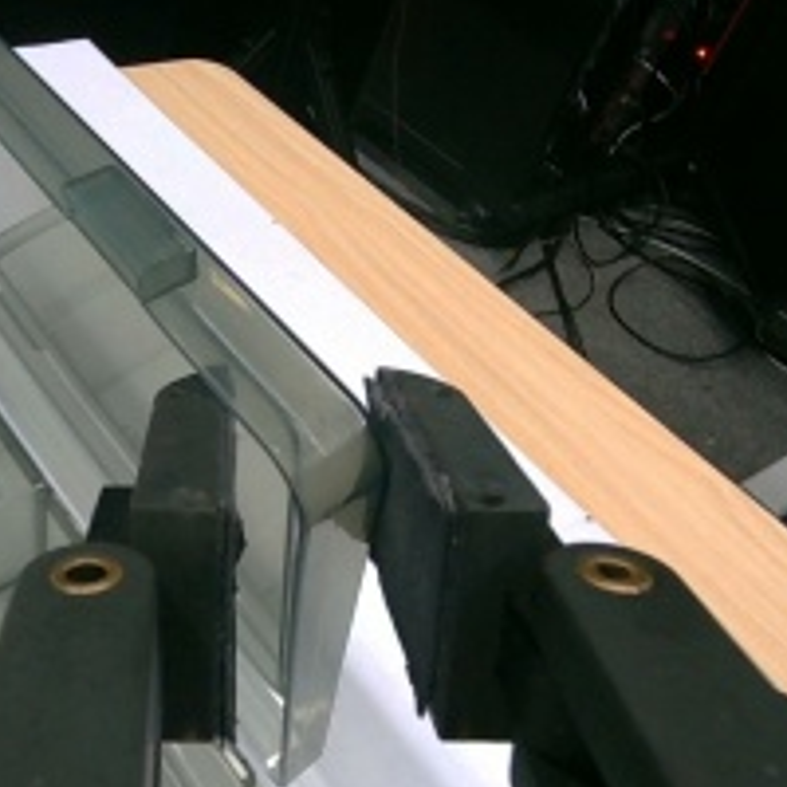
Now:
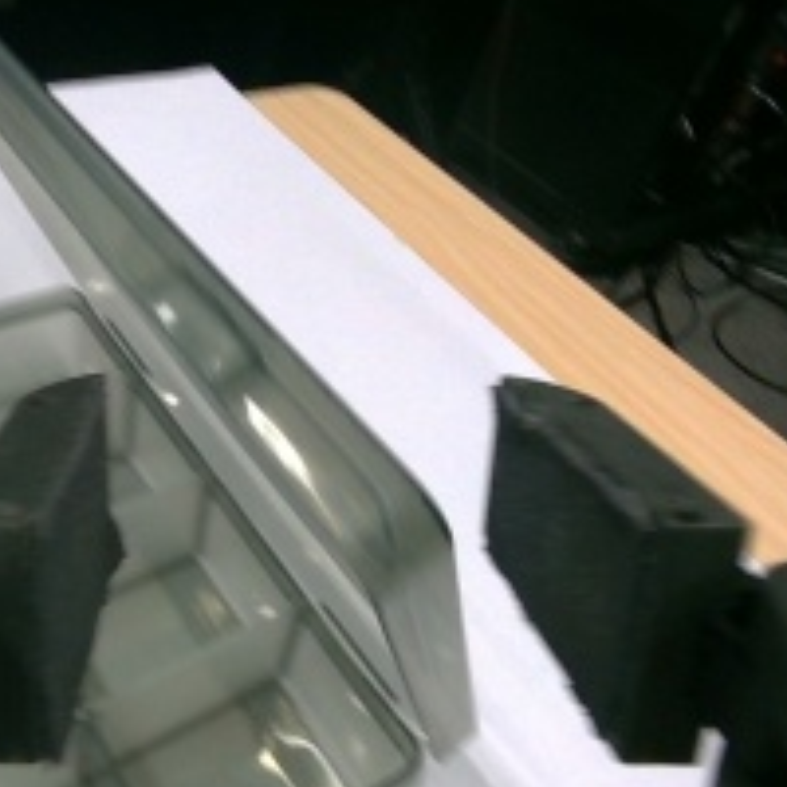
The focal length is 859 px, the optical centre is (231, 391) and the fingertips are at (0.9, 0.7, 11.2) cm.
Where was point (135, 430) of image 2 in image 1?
out of view
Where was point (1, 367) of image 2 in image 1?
out of view
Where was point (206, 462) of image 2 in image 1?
[38, 467]
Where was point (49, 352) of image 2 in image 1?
out of view
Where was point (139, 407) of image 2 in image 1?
out of view
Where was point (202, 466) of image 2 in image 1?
[34, 471]
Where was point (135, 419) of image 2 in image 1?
out of view
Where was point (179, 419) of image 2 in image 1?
[11, 421]
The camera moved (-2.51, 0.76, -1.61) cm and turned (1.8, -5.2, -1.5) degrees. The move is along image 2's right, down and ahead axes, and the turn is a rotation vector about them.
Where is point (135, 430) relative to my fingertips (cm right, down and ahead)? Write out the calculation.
Match in image 1: out of view, so can't triangulate
Estimated depth ≈ 29.5 cm
Right of the camera = (x - centre x) × depth / focal length = (135 - 231) × 29.5 / 859 = -3.3 cm
Down from the camera = (y - centre y) × depth / focal length = (430 - 391) × 29.5 / 859 = 1.3 cm
From the fingertips = (right, down, depth) - fingertips = (-3.3, 1.3, 29.5) - (0.9, 0.7, 11.2) = (-4.2, 0.6, 18.3) cm
Between the fingers? no
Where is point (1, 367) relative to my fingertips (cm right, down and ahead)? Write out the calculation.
Match in image 1: out of view, so can't triangulate
Estimated depth ≈ 29.6 cm
Right of the camera = (x - centre x) × depth / focal length = (1 - 231) × 29.6 / 859 = -7.9 cm
Down from the camera = (y - centre y) × depth / focal length = (367 - 391) × 29.6 / 859 = -0.8 cm
From the fingertips = (right, down, depth) - fingertips = (-7.9, -0.8, 29.6) - (0.9, 0.7, 11.2) = (-8.8, -1.5, 18.4) cm
Between the fingers? no
